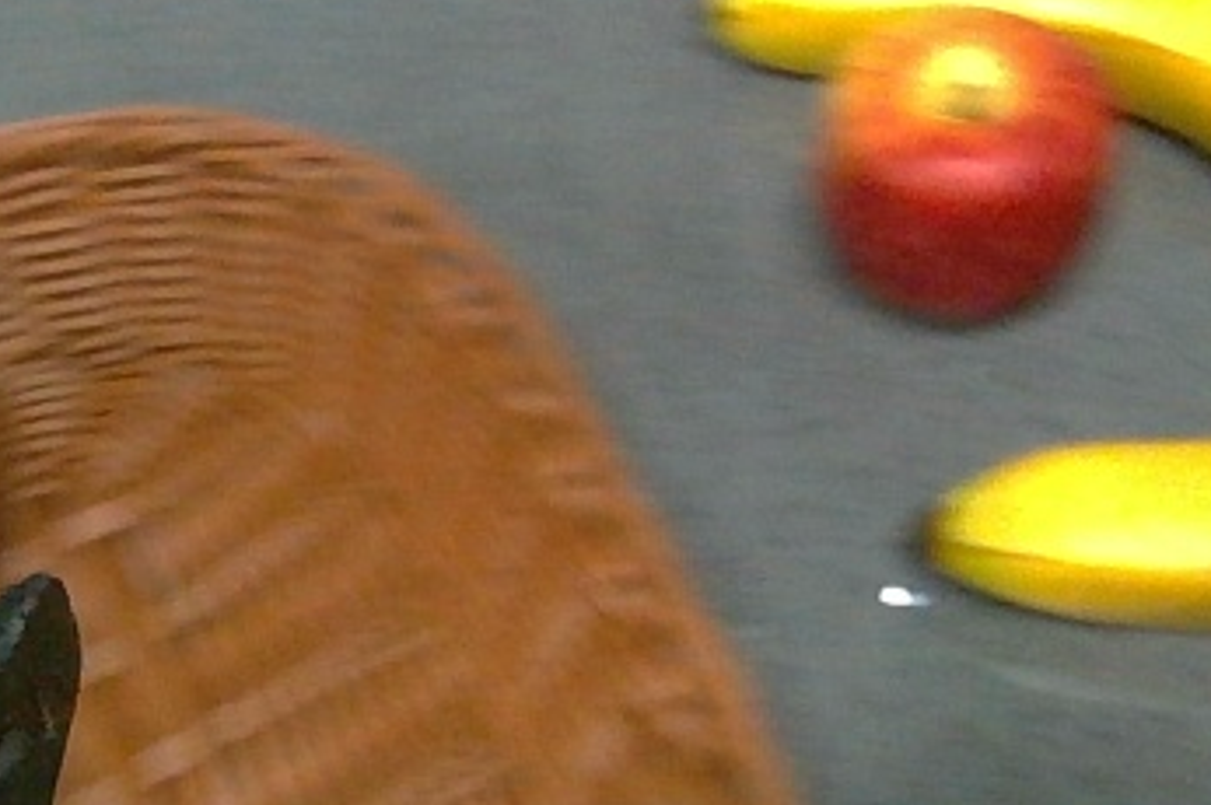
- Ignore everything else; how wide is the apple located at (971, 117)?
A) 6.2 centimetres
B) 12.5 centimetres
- A
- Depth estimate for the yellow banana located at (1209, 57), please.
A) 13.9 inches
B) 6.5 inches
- A
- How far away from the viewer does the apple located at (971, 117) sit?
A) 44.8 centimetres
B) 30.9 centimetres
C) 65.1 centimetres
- B
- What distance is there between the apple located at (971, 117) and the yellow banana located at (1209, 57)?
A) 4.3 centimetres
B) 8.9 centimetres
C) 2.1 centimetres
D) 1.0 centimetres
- B
